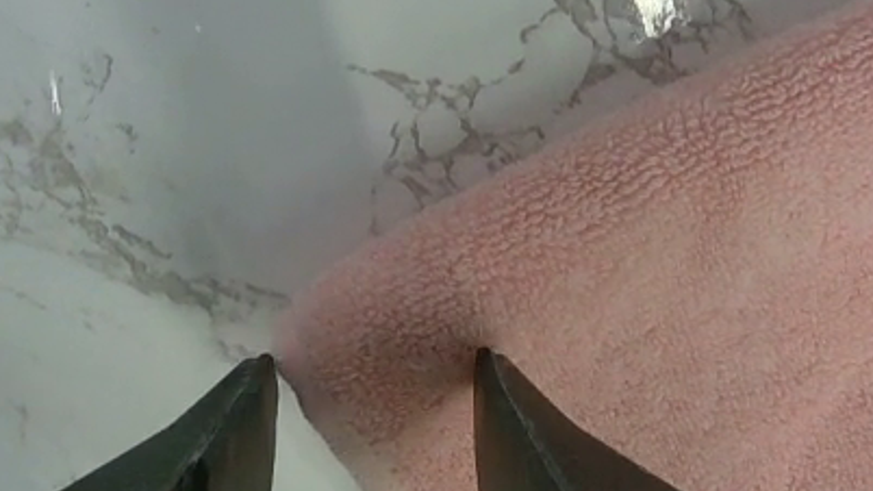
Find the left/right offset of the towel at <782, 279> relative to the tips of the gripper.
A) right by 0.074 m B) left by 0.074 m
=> A)
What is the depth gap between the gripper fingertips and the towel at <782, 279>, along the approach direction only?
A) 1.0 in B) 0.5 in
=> B)
